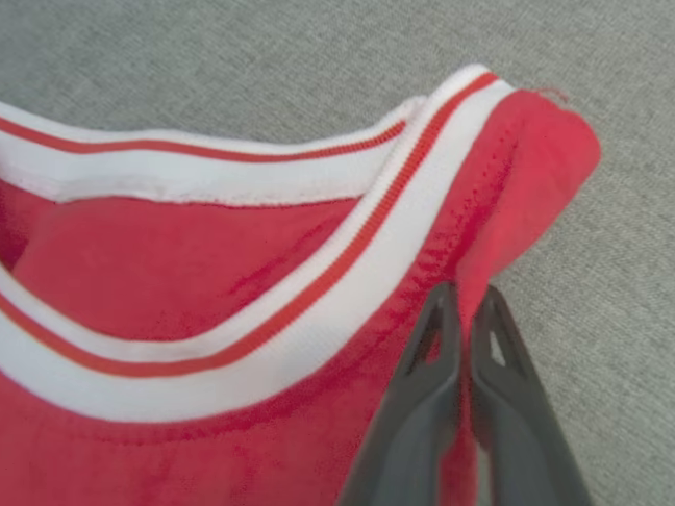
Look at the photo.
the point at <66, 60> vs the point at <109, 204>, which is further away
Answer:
the point at <66, 60>
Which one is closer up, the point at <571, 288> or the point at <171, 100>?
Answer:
the point at <571, 288>
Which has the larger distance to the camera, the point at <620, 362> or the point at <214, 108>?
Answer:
the point at <214, 108>
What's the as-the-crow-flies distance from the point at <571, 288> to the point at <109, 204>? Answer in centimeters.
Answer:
around 12.7 cm
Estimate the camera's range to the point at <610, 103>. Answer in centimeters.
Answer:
around 14.7 cm
